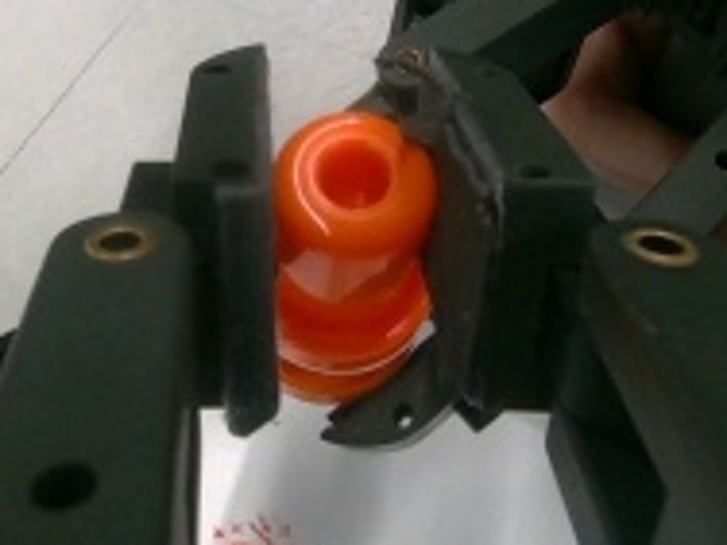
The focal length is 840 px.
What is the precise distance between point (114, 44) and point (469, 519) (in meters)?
0.155

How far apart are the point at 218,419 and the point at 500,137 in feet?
0.361

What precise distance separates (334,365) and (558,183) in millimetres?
39

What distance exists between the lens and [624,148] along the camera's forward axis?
182 mm

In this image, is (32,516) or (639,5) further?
(639,5)

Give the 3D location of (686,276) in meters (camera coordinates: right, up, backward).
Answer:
(0.027, 0.000, -0.073)

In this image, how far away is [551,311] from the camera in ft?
0.278

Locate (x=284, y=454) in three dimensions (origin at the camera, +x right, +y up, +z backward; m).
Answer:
(-0.017, -0.037, -0.177)

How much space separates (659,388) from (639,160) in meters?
0.127

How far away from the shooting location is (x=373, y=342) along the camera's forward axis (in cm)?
10.4

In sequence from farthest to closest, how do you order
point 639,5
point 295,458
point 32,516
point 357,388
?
1. point 295,458
2. point 639,5
3. point 357,388
4. point 32,516

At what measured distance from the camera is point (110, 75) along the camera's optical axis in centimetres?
22.1

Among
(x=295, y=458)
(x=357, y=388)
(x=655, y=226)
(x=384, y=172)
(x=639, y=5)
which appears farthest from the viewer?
(x=295, y=458)

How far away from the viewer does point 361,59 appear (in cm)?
25.2

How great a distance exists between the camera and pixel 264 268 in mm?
81

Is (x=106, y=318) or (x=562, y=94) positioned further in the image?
(x=562, y=94)

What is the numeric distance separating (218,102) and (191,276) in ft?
0.088

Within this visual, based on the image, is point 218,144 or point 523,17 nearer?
point 218,144

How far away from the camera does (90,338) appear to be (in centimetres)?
6.2

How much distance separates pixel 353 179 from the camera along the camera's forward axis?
0.336 ft

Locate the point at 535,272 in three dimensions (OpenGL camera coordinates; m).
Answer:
(0.016, 0.000, -0.083)

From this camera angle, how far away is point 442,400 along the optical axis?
12.0cm
